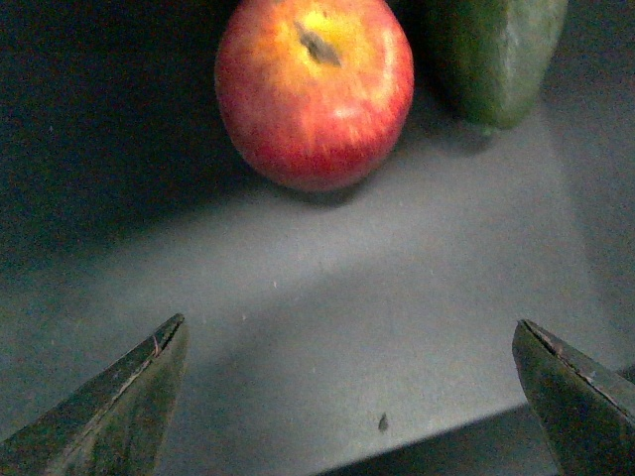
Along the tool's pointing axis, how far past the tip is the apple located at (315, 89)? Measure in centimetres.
5.5
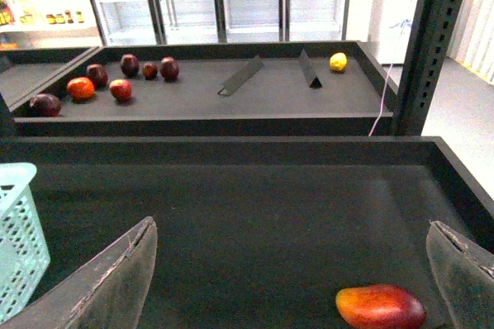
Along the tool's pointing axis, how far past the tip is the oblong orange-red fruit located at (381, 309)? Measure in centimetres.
21.3
